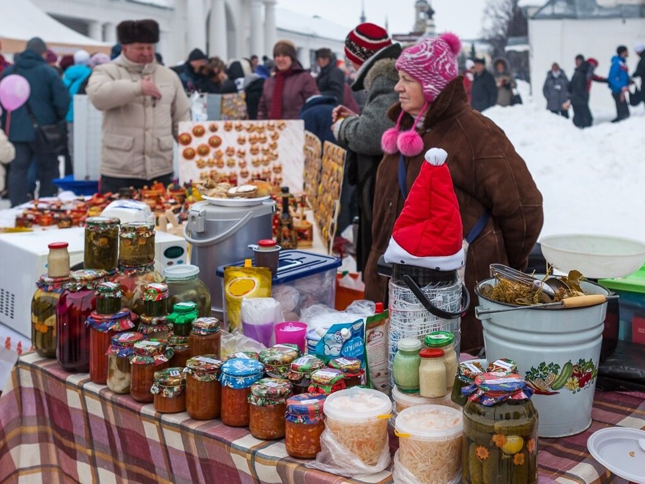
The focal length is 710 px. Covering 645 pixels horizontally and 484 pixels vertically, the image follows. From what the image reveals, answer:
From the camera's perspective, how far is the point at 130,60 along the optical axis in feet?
15.9

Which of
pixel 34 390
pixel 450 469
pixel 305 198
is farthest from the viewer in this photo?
pixel 305 198

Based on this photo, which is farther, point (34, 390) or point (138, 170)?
point (138, 170)

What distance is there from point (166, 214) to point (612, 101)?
38.1 feet

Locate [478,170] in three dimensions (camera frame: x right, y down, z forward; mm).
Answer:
(588, -269, 2669)

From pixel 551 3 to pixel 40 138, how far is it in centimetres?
984

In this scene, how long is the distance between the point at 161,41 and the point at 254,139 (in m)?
27.0

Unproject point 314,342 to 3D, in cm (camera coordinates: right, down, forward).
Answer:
(-2, 26, 183)

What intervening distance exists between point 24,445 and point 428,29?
1613cm

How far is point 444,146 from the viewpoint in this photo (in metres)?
2.75

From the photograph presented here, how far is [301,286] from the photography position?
237 cm

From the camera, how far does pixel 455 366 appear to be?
159 centimetres

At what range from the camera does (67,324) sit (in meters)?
2.05

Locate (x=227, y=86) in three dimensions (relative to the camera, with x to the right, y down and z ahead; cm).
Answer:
(-131, -215, 992)

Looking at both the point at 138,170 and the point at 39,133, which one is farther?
the point at 39,133

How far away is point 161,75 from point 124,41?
0.38m

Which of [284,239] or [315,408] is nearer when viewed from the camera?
[315,408]

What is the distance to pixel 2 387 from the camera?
2985 millimetres

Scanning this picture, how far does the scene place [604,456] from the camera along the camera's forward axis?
149 centimetres

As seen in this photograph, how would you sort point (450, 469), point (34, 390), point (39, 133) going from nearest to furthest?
1. point (450, 469)
2. point (34, 390)
3. point (39, 133)

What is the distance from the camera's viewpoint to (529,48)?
13.8 meters

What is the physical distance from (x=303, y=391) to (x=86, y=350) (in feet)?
2.47

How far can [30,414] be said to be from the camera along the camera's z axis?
2.24 m
